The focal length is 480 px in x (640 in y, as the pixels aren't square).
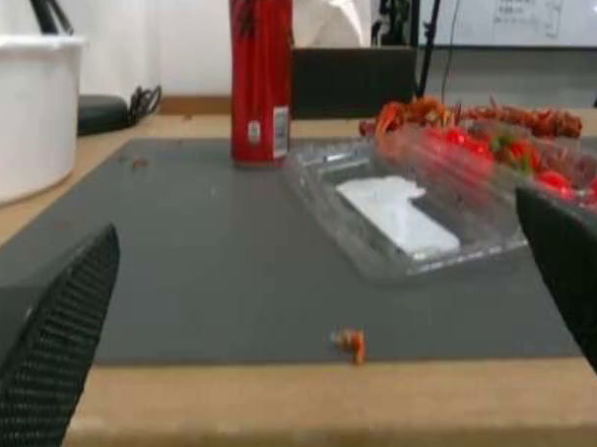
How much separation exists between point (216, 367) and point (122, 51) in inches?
25.87

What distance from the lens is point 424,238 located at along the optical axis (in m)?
0.29

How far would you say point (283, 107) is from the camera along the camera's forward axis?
431mm

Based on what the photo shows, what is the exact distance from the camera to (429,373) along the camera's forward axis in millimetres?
190

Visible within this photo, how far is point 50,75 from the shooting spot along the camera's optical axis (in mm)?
348

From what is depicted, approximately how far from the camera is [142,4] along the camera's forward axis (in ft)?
2.41

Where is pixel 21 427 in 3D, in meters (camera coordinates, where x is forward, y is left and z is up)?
(0.078, 0.046, -0.025)

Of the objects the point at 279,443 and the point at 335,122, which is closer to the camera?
the point at 279,443

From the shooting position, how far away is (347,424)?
168 millimetres

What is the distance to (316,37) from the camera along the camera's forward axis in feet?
2.24

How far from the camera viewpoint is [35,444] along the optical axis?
83mm

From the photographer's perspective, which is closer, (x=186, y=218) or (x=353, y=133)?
(x=186, y=218)

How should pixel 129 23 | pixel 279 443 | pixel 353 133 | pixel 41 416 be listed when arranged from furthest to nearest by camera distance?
pixel 129 23 > pixel 353 133 > pixel 279 443 > pixel 41 416

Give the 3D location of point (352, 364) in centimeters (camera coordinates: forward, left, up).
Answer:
(19.4, -2.1, -4.1)

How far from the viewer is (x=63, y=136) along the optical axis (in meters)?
0.39

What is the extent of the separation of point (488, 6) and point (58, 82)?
8.365 ft

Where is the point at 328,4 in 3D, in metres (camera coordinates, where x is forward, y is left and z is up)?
(0.669, -0.042, 0.234)

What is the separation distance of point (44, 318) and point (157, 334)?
4.96 inches

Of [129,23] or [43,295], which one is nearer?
[43,295]

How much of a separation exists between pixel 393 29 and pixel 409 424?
6.727 feet

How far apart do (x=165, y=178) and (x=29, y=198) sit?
0.352 ft

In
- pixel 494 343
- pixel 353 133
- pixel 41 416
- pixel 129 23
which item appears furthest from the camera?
pixel 129 23

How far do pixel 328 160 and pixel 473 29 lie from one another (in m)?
2.39
